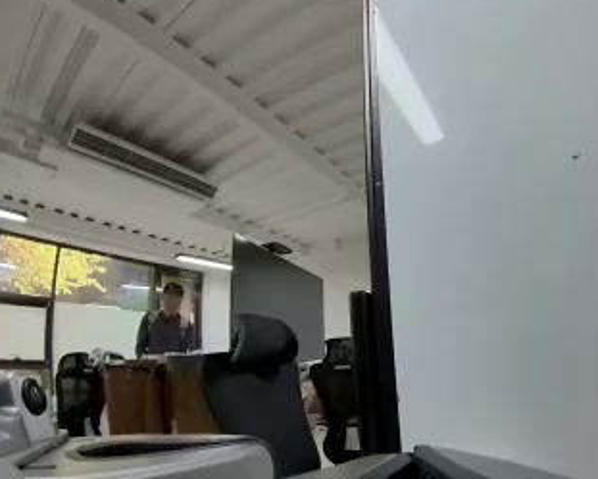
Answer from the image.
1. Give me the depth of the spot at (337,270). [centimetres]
around 354.0 cm
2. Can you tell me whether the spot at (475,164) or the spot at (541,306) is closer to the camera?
the spot at (541,306)
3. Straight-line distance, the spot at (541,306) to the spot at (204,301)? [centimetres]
around 437.7 cm
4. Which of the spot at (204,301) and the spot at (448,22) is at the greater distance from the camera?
the spot at (204,301)
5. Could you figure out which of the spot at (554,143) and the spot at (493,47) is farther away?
the spot at (493,47)
